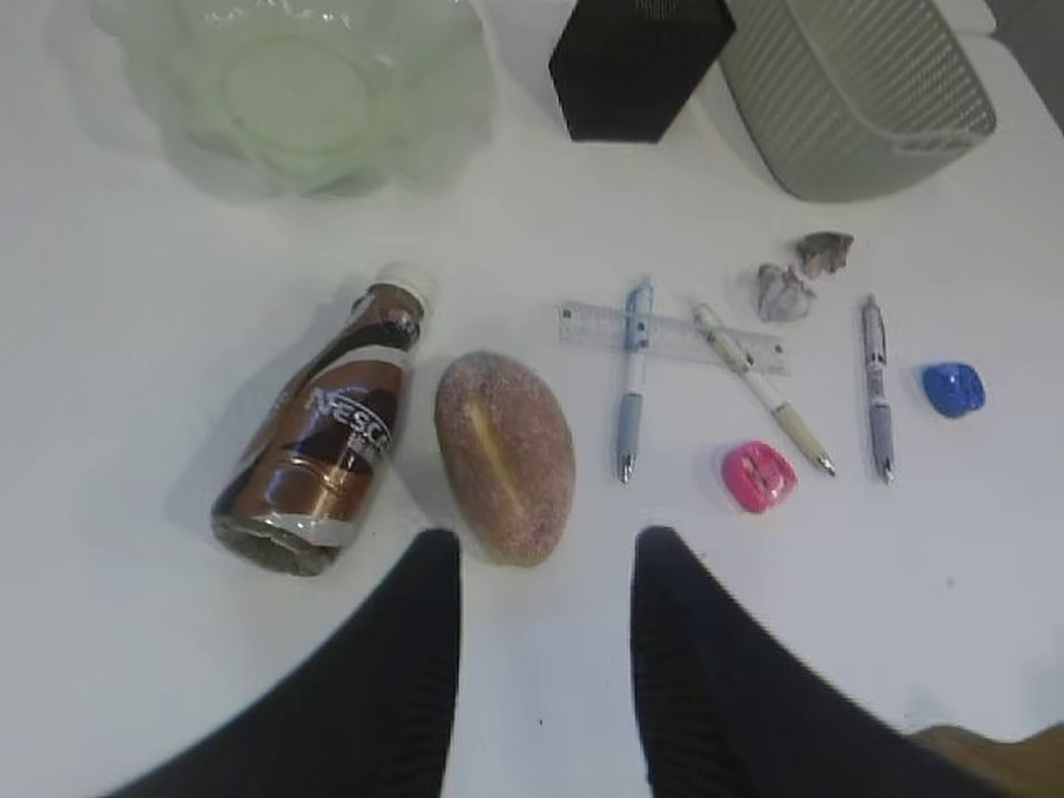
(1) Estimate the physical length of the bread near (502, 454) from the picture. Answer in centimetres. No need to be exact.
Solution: 11 cm
